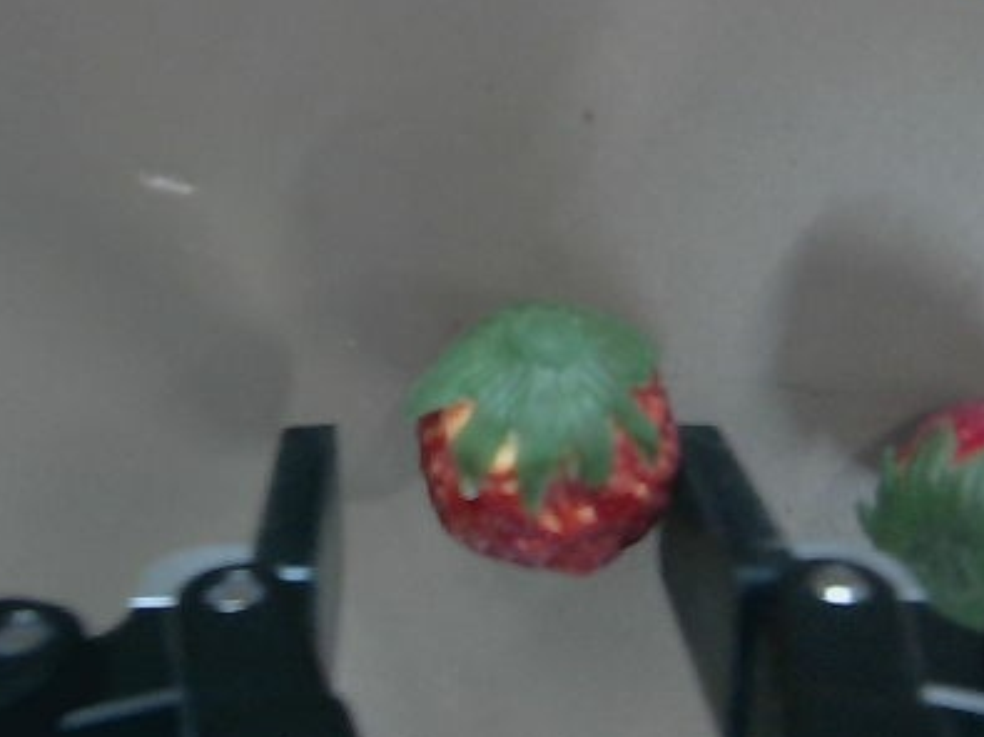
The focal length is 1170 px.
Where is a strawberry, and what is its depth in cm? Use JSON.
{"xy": [544, 427], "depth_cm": 12.9}
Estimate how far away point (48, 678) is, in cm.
10.3
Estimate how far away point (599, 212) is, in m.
0.141
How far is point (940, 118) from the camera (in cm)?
13.6
